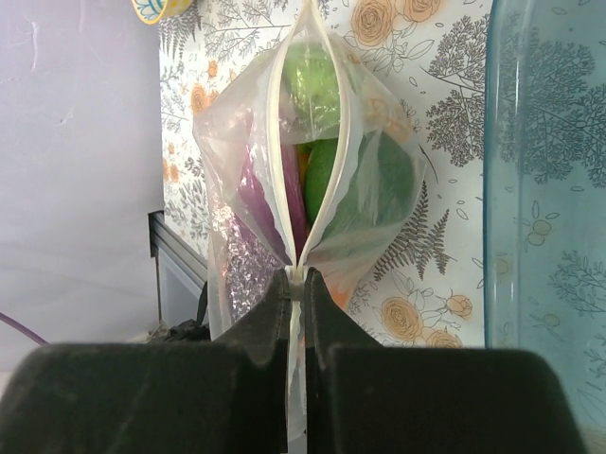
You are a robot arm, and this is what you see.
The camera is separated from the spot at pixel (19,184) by 52.0 cm.
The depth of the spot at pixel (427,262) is 28.3 cm.
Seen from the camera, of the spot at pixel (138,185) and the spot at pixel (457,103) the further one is the spot at pixel (138,185).
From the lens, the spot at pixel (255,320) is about 9.2 cm away.
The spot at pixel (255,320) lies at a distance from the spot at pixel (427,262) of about 21.8 cm.
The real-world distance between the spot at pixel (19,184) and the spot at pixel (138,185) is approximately 16.6 cm.
